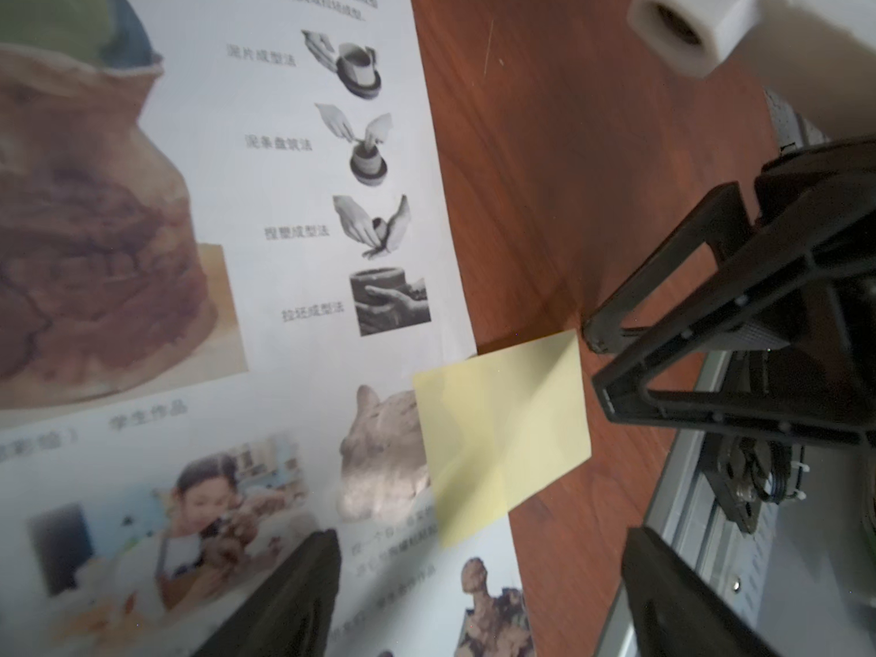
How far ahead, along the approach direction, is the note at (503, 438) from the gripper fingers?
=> 38 millimeters along the approach axis.
